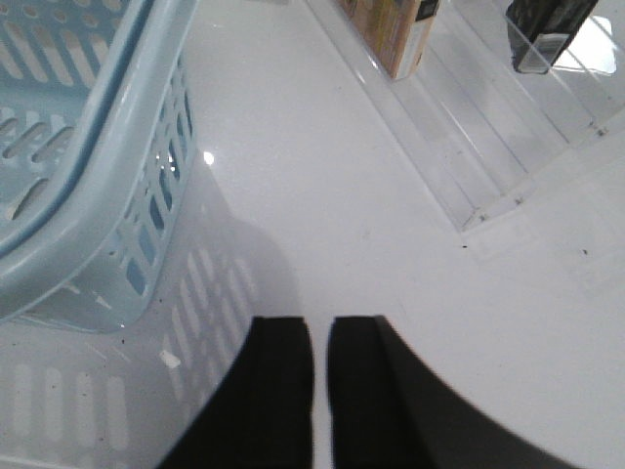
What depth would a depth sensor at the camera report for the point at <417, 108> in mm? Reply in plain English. It's roughly 402 millimeters from the lens.
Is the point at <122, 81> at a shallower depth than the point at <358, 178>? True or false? true
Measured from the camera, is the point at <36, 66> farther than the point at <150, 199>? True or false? true
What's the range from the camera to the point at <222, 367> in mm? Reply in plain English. About 309 millimeters.
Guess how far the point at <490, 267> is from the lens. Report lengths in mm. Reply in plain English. I'd say 346 millimeters.
